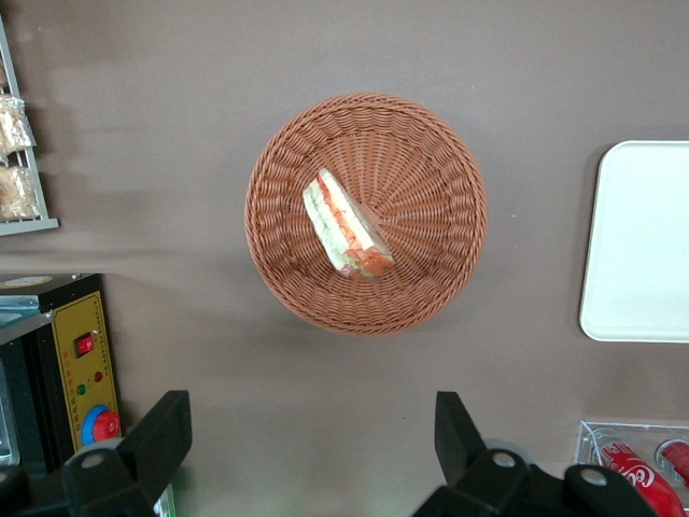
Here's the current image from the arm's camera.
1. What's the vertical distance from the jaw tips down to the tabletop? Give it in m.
about 0.413 metres
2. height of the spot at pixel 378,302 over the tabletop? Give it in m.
about 0.018 metres
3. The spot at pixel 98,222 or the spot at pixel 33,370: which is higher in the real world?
the spot at pixel 33,370
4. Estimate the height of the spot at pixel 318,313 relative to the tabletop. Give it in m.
about 0.047 metres
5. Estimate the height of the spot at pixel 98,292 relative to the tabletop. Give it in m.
about 0.019 metres
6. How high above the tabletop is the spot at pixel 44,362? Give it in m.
about 0.132 metres
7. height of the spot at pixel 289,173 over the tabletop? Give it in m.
about 0.020 metres
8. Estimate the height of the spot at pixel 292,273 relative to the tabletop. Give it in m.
about 0.025 metres
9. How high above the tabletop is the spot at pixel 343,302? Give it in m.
about 0.022 metres
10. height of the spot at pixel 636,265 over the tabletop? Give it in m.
about 0.000 metres
